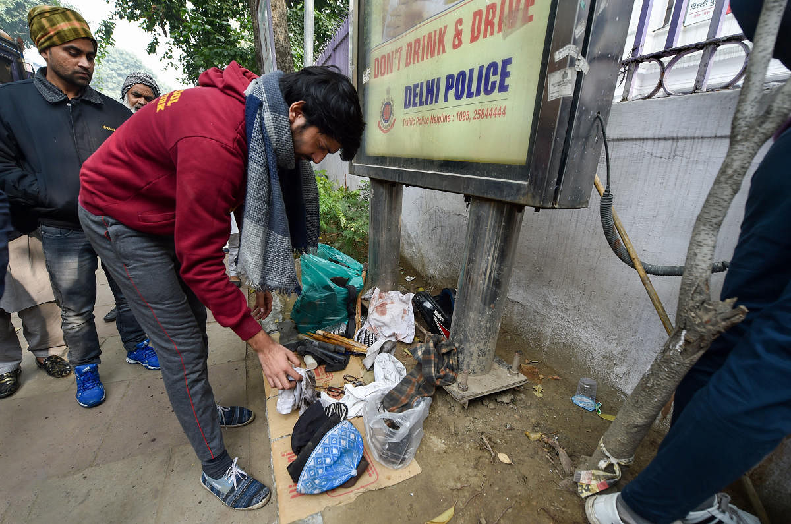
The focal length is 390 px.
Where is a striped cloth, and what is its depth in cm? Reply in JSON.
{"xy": [274, 193], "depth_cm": 129.0}
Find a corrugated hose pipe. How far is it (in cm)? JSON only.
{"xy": [622, 250], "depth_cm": 139.9}
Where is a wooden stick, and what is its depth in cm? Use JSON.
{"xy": [637, 265], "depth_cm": 140.6}
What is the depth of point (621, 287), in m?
1.715
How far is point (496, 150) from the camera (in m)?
1.479
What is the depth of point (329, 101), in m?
1.181
